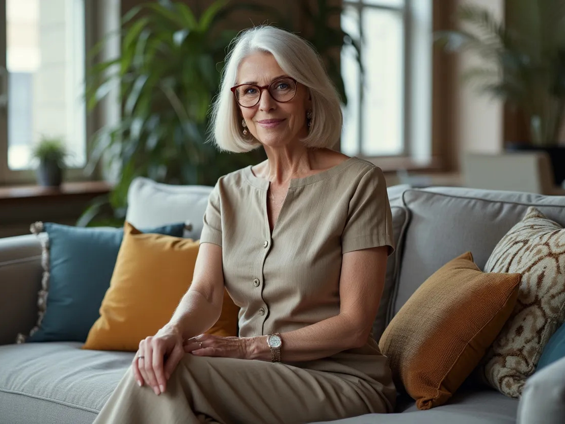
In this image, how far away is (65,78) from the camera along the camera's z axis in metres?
4.18

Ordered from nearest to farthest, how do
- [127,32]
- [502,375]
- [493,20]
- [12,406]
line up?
[502,375], [12,406], [127,32], [493,20]

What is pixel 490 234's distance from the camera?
2040mm

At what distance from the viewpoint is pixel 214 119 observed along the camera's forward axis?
2172mm

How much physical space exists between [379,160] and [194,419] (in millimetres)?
5112

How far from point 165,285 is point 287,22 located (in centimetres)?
186

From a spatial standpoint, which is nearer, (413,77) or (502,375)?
(502,375)

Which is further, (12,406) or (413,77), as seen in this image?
(413,77)

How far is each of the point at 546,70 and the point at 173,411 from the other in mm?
5371

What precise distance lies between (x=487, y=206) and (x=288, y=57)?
74 cm

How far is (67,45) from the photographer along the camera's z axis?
13.7 feet

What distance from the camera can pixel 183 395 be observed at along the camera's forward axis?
1.47m

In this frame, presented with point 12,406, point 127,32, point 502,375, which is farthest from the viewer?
point 127,32

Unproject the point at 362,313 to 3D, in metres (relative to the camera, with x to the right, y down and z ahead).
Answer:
(0.18, 0.22, 1.65)

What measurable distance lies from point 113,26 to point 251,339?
294 cm

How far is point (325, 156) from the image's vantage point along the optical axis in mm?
1874

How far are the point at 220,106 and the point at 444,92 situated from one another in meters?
5.17

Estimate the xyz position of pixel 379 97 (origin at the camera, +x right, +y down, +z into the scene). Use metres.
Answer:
(0.84, -1.00, 6.53)

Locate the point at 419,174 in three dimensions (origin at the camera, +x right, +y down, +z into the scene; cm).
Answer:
(115, -32, 636)

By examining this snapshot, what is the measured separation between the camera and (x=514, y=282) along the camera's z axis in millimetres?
1703

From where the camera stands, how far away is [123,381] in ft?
5.01

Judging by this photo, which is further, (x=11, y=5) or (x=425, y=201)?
(x=11, y=5)

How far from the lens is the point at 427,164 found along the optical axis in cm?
651
